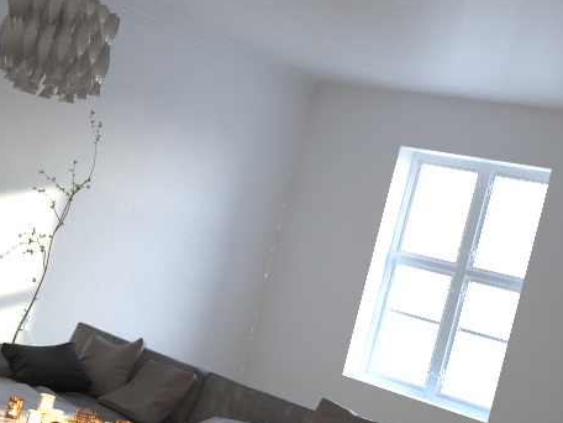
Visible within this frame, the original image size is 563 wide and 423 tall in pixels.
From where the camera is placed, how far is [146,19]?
7159 mm

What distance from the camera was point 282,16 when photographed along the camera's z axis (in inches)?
257

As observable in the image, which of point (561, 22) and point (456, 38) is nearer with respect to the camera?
point (561, 22)

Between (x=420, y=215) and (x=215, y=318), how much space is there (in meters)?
1.70

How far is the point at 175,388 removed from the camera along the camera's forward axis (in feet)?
18.5

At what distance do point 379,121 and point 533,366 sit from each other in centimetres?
218

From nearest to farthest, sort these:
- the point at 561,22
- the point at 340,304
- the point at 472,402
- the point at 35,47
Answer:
1. the point at 35,47
2. the point at 561,22
3. the point at 472,402
4. the point at 340,304

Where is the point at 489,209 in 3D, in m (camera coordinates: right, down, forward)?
(1.46, -0.01, 7.73)

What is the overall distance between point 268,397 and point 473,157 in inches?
113

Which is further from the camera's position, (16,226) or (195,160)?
(195,160)

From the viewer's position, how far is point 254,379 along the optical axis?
841cm

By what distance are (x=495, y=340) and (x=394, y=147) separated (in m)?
1.58

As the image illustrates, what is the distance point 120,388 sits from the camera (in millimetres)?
5771

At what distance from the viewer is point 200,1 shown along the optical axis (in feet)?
21.9

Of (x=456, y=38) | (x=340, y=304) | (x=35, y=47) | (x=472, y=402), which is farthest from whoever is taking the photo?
(x=340, y=304)

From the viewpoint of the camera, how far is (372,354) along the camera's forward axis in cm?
807

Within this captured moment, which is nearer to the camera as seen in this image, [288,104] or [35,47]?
[35,47]

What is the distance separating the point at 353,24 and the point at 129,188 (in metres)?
2.00

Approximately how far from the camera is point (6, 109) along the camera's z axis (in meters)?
6.48

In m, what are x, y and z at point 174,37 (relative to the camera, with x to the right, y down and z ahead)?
(-0.72, -1.17, 7.41)

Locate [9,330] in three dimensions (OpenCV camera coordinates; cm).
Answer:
(-170, 74, 675)

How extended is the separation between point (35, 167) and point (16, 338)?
107 centimetres

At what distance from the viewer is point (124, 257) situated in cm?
738
